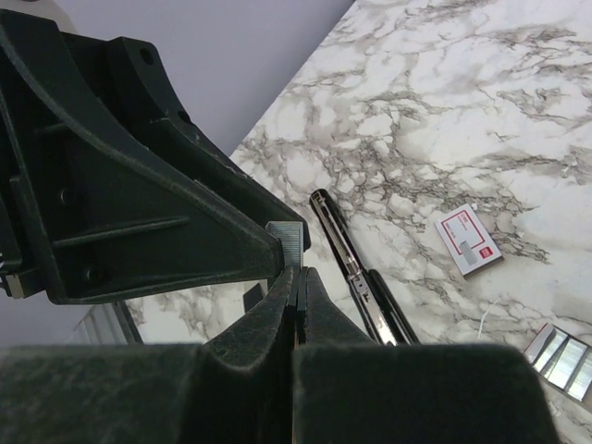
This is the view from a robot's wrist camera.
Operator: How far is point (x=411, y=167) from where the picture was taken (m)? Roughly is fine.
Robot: 0.47 m
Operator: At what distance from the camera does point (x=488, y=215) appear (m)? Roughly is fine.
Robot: 0.38 m
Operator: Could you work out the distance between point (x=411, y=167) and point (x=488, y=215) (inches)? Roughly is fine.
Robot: 5 in
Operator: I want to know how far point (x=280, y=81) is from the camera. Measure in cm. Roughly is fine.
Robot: 79 cm
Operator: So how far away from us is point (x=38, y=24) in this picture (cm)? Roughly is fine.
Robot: 14 cm
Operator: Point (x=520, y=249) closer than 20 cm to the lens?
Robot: no
